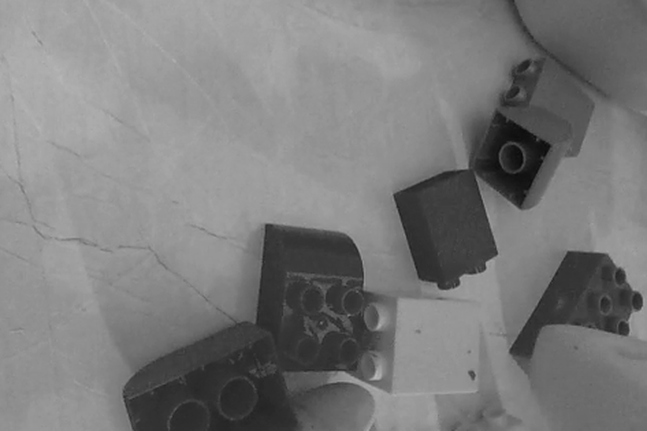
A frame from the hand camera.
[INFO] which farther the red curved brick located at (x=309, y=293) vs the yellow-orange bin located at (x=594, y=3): The yellow-orange bin.
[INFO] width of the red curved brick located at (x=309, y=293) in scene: 3.7 centimetres.
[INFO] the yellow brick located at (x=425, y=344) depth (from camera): 18.2 centimetres.
